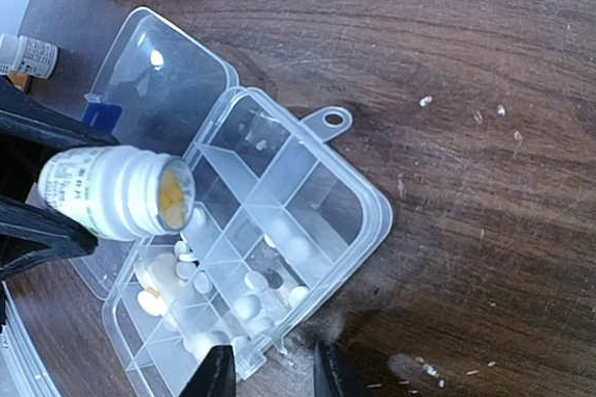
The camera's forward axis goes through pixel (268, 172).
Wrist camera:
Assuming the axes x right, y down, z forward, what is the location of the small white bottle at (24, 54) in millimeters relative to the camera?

[-220, -106, 254]

